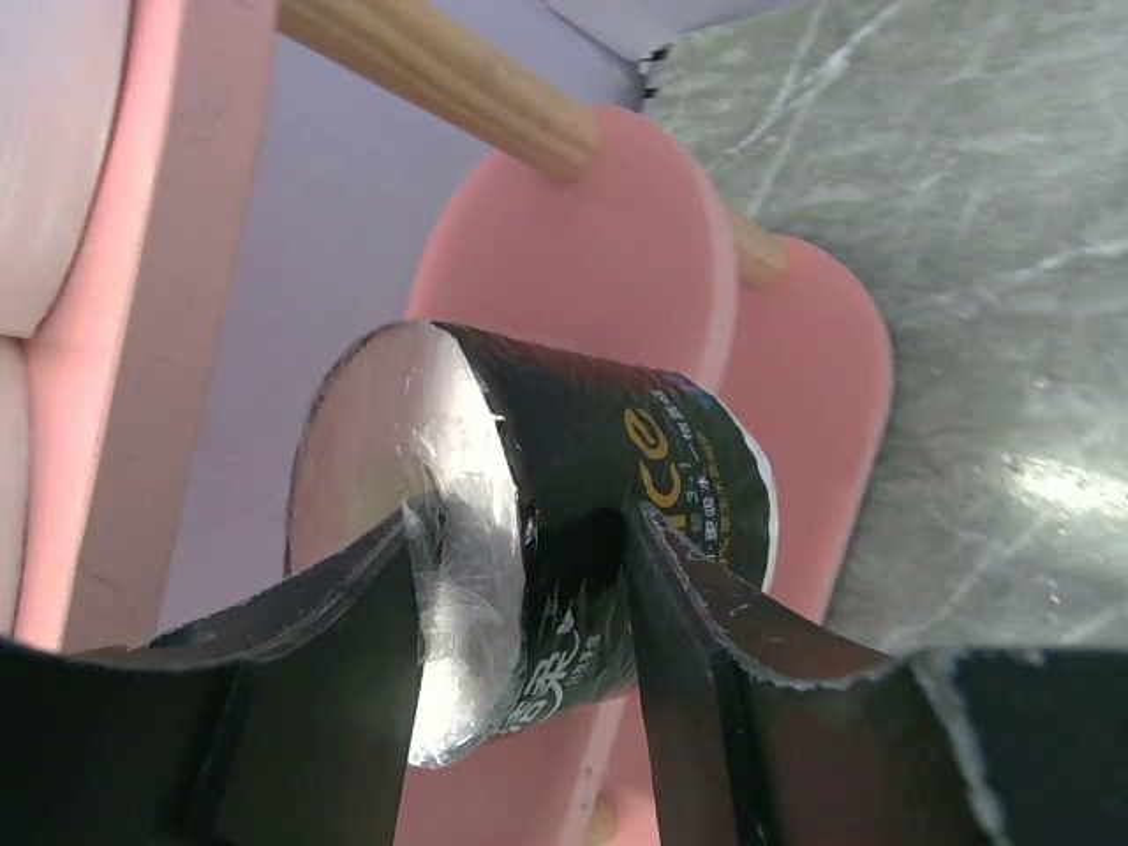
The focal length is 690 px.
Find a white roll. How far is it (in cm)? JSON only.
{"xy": [60, 48], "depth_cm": 12.0}
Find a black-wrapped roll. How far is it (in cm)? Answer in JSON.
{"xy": [534, 439], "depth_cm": 12.0}
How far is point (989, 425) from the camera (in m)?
0.341
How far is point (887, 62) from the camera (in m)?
0.396
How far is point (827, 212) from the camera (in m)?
0.411
